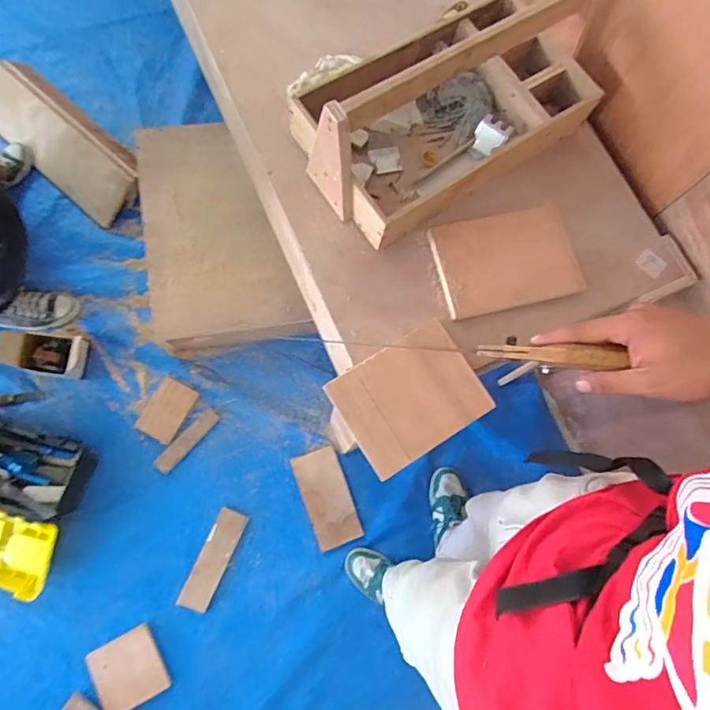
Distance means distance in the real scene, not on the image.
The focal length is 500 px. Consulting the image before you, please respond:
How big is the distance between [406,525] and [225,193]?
1.058 meters

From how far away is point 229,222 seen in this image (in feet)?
4.574

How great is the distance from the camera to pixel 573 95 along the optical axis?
88.6 centimetres

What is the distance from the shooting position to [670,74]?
2.664 feet

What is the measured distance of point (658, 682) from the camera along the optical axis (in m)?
0.310

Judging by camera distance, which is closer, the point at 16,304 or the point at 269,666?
the point at 269,666

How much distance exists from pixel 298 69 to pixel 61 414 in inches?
44.84

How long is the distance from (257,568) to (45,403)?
77.6 cm

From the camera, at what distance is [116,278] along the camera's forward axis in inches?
62.07

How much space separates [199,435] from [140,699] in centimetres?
66.1

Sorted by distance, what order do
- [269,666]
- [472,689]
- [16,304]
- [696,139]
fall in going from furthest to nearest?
[16,304]
[269,666]
[696,139]
[472,689]

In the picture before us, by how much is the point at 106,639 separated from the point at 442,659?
1.101 m

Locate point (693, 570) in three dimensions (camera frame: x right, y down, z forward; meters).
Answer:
(0.204, 0.130, 0.303)

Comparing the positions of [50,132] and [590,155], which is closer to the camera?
[590,155]

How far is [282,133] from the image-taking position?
2.985ft

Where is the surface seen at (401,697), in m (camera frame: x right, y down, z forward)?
(0.122, 0.894, 1.307)

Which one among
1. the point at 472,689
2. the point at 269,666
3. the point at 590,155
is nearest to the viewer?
the point at 472,689

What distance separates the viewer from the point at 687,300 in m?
0.926

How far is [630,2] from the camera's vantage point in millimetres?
812

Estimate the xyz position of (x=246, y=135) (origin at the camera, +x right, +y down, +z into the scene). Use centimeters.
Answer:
(-19.9, -40.3, 92.0)

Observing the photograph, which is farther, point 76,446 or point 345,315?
point 76,446

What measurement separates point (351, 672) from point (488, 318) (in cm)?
104.4

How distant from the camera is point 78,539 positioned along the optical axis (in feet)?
4.398
